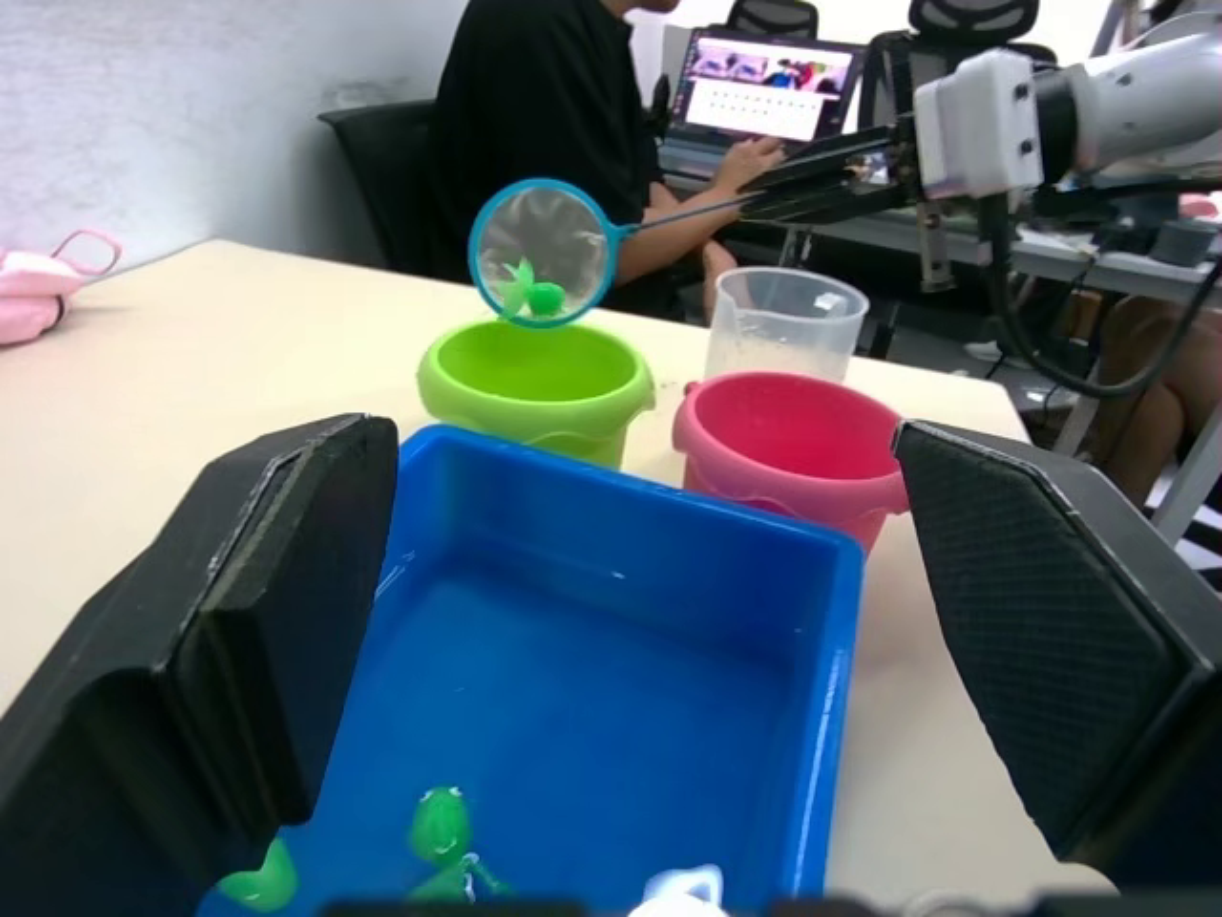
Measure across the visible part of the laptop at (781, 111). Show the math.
Real span ≈ 32.1 cm
Opposite edges: (673, 99), (843, 118)
Span in the image = √((843 - 673)² + (118 - 99)²) = 171 px
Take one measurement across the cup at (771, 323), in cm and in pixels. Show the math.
Real span ≈ 8.4 cm
Opposite edges: (712, 321), (861, 326)
Span in the image = √((861 - 712)² + (326 - 321)²) = 149 px
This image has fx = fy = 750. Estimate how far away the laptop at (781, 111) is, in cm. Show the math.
Depth = focal length · real span / span in the image = 750 · 32.1 / 171 = 140.8 cm
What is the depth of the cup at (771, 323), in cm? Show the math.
Depth = focal length · real span / span in the image = 750 · 8.4 / 149 = 42.3 cm
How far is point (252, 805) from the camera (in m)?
0.065
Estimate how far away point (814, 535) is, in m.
0.286
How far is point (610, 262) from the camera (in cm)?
39.4
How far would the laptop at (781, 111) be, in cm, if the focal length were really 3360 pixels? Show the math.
Depth = focal length · real span / span in the image = 3360 · 32.1 / 171 = 630.7 cm
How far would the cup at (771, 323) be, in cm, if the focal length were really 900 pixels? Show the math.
Depth = focal length · real span / span in the image = 900 · 8.4 / 149 = 50.7 cm
